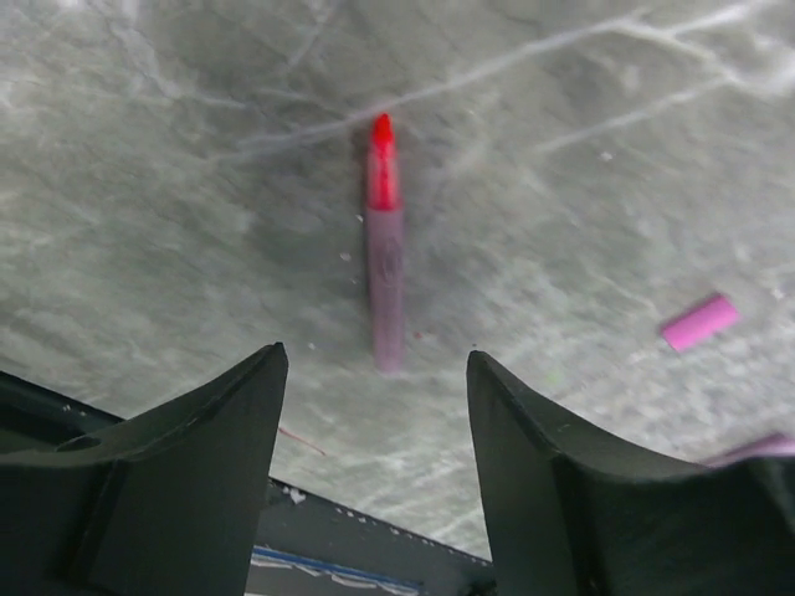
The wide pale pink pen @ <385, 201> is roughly 0.5 in across.
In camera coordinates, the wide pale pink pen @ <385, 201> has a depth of 5.6 in.
